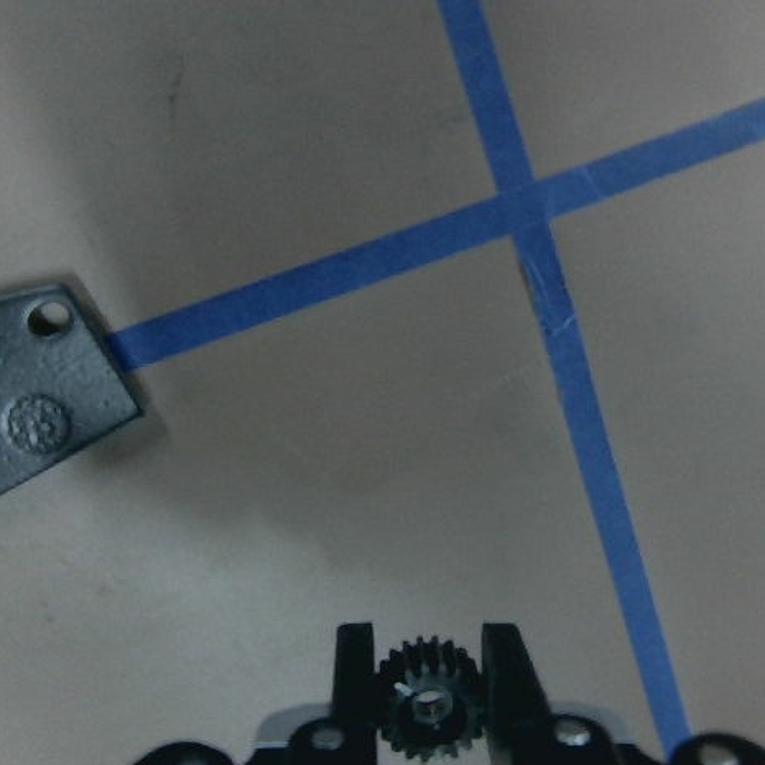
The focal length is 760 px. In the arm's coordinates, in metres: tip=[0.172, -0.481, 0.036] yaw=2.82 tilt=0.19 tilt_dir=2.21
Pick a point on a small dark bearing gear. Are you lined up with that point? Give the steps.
Small dark bearing gear: at (430, 724)
Spot straight below the gripper: (427, 670)
Offset right in the image ≈ 0.000 m
Offset up in the image ≈ -0.009 m
Image right, in the arm's axes = (cos(yaw), sin(yaw)) = (cos(2.82), sin(2.82)) = (-0.949, 0.316)
Image up, in the arm's axes = (-sin(yaw), cos(yaw)) = (-0.316, -0.949)
Move = offset right · image right + offset up · image up = 0.000 · (-0.949, 0.316) + (-0.009) · (-0.316, -0.949) = (0.003, 0.009) m
New position = tip + move = (0.172, -0.481) + (0.003, 0.009) = (0.175, -0.472) m
Distance to move = √(0.003² + 0.009²) = 0.009 m
Lined up (within 0.02 m)? 0.009 < 0.02, so yes
